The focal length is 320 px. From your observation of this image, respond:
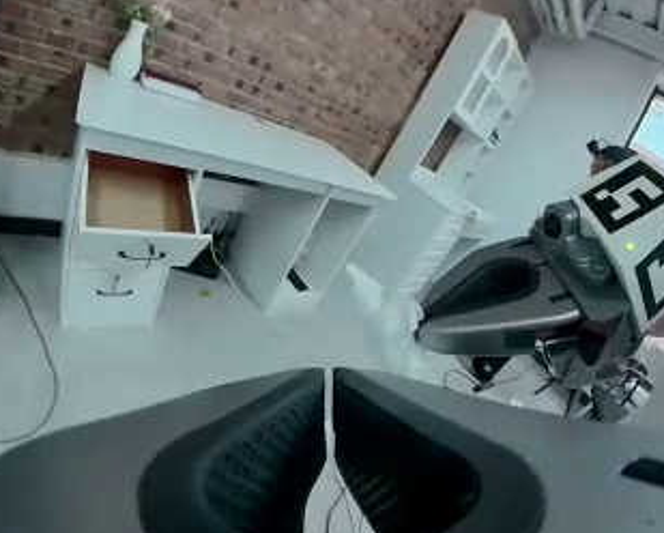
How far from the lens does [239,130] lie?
1.182 meters

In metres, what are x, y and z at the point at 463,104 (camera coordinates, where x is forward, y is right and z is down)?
(1.915, 0.890, -1.069)

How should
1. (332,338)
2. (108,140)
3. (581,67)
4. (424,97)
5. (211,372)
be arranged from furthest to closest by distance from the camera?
(581,67), (424,97), (332,338), (211,372), (108,140)

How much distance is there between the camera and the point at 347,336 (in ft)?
6.106

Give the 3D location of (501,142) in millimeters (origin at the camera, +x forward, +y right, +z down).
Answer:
(2786, 1660, -1160)

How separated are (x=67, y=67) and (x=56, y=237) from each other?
0.770 meters

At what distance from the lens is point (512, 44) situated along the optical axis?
178.7cm

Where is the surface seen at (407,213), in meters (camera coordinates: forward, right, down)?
(2.171, 0.517, -0.355)

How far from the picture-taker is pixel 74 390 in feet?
2.894

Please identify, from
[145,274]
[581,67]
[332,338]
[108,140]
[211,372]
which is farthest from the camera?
[581,67]

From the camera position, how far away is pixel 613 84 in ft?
6.929

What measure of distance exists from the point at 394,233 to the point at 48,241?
6.646ft

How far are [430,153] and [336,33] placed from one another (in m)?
1.440

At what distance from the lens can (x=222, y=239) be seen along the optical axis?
180.1 centimetres

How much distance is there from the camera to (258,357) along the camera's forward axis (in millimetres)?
1428

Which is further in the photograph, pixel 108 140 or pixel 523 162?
pixel 523 162

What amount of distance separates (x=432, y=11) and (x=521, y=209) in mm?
1916

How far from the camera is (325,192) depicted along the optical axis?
1.289 m

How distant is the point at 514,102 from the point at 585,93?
0.778 meters

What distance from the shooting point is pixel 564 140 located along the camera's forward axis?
8.058 feet

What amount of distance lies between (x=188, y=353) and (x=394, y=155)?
1817 mm

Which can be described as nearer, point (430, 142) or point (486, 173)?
point (430, 142)

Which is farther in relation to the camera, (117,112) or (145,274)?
(145,274)
